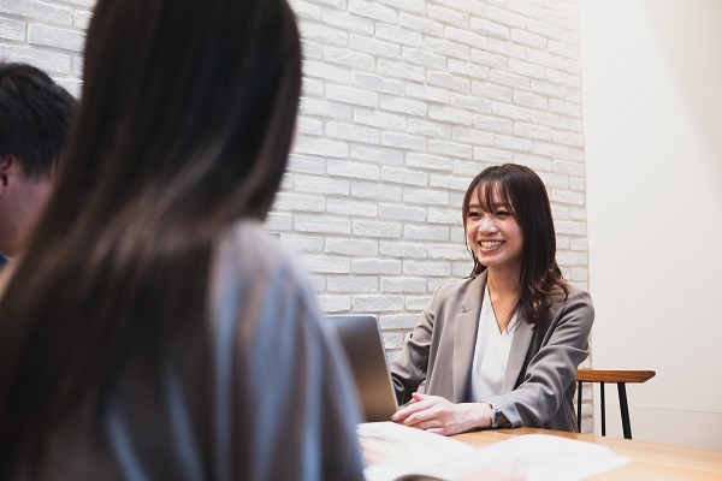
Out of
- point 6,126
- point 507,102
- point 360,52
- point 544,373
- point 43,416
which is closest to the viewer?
point 43,416

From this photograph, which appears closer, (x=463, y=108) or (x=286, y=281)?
(x=286, y=281)

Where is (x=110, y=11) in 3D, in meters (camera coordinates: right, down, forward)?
(-0.18, -0.17, 0.55)

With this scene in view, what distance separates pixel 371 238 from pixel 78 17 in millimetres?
1263

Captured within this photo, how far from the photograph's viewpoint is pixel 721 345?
3.67 metres

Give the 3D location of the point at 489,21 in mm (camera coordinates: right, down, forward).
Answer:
(571, -978, 3363)

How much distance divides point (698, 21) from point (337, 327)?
320 centimetres

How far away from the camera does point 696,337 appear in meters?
3.68

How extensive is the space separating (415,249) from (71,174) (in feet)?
8.32

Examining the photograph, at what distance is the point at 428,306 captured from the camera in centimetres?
230

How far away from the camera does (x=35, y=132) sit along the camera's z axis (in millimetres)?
1197

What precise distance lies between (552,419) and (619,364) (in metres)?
1.89

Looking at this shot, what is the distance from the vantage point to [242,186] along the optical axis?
0.51 meters

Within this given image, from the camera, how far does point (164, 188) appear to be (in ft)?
1.60

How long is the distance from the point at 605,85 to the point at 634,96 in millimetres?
153

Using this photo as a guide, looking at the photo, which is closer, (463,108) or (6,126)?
(6,126)

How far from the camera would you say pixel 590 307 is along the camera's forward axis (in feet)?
6.66

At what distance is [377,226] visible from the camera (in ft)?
9.50

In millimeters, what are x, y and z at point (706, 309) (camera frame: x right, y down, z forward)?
(1681, 336, 3670)

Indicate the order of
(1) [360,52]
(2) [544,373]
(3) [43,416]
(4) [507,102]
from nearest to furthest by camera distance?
(3) [43,416] < (2) [544,373] < (1) [360,52] < (4) [507,102]

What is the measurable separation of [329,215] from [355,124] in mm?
373

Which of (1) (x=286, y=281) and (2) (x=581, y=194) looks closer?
(1) (x=286, y=281)

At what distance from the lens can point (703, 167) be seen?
3770 millimetres
